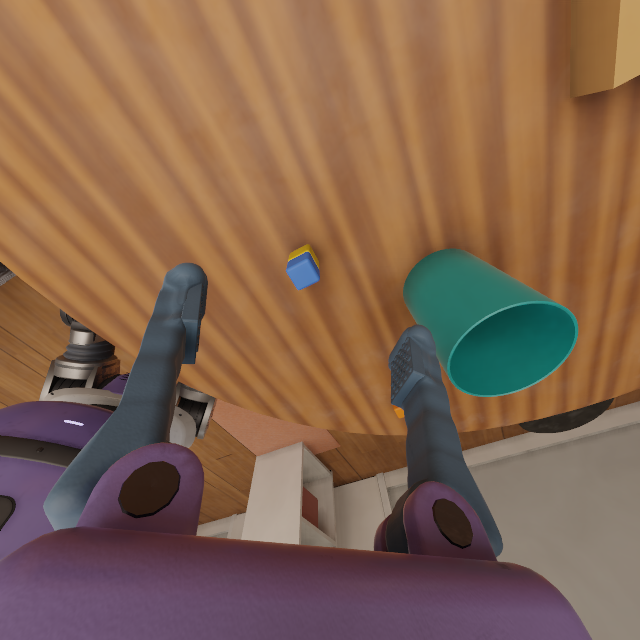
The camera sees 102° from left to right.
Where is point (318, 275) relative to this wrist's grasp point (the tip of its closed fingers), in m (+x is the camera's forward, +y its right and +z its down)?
(0.095, 0.005, -0.039)

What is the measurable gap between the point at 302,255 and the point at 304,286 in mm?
28

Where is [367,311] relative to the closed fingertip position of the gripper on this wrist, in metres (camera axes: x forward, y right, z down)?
(0.170, 0.063, -0.009)

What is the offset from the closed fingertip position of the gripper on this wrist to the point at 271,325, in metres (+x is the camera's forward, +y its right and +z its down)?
(0.177, -0.053, 0.008)

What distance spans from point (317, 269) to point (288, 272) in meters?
0.029

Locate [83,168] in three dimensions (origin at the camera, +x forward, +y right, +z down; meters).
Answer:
(0.221, -0.203, -0.130)

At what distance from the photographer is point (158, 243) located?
25.7 centimetres

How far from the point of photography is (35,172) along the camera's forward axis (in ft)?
0.727

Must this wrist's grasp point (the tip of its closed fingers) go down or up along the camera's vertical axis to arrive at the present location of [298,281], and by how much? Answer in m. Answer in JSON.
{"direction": "up", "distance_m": 0.034}

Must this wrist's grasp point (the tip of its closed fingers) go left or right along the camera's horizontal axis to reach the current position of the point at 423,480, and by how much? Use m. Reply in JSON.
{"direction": "right", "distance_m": 0.036}

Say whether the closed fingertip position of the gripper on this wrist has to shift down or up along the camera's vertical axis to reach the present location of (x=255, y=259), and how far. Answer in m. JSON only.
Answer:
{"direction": "up", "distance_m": 0.062}

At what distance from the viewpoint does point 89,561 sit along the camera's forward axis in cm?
3.0

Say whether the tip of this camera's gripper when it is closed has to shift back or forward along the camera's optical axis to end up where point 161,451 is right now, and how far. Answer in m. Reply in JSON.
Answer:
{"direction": "back", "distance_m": 0.083}

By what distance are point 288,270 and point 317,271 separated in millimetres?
27

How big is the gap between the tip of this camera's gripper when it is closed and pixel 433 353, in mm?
65

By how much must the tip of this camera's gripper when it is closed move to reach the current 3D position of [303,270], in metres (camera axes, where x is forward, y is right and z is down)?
(0.090, -0.008, -0.043)

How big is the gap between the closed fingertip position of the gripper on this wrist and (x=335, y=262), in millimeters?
151

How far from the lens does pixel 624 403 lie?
5.165 feet

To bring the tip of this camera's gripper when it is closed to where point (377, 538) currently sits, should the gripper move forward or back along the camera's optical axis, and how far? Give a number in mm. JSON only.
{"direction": "back", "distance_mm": 66}

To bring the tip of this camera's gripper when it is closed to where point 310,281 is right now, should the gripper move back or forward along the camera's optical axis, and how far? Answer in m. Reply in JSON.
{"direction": "forward", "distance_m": 0.095}
